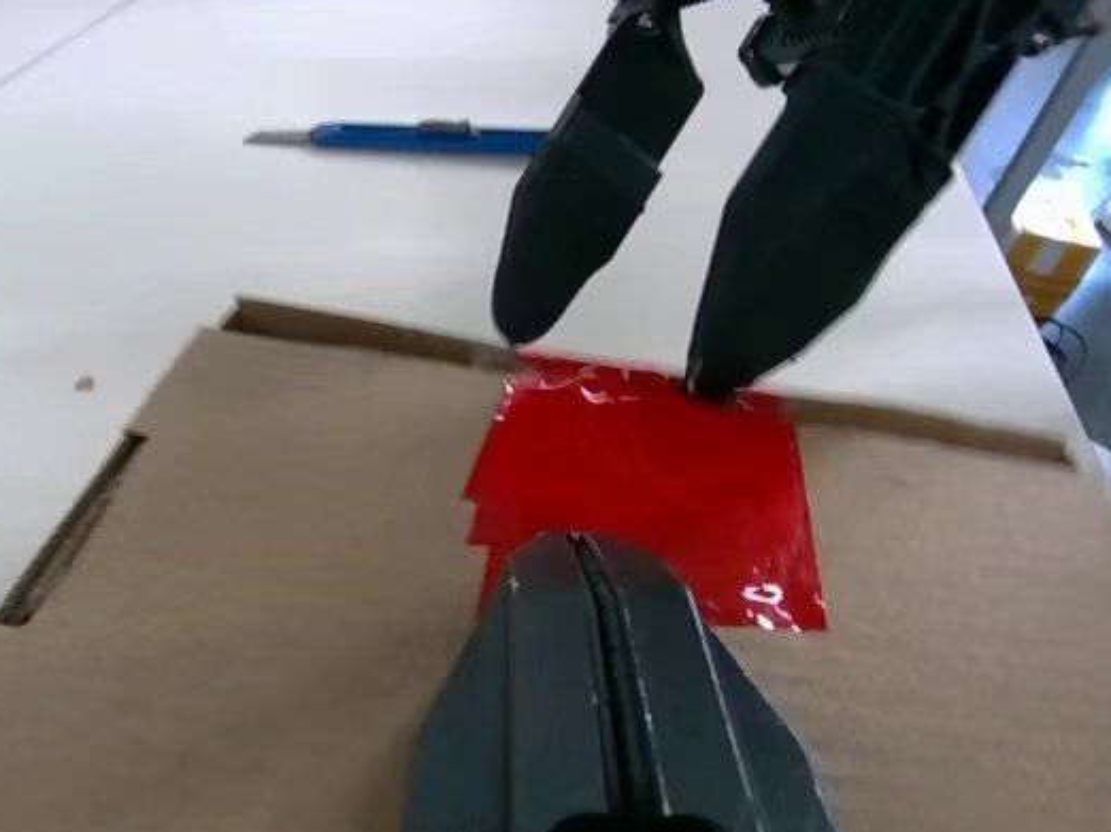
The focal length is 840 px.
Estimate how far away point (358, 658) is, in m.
0.099
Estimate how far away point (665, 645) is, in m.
0.069
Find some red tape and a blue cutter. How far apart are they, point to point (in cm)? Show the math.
Red tape: pixel (656, 481), depth ~ 12.2 cm
Blue cutter: pixel (401, 141), depth ~ 33.1 cm
Difference in the image plane ~ 15.7 cm
Depth difference = 33.1 - 12.2 = 20.9 cm
Straight-line distance = sqrt(difference in the image plane**2 + depth difference**2) = sqrt(15.7**2 + 20.9**2) = 26.1 cm
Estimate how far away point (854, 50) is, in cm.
11.4
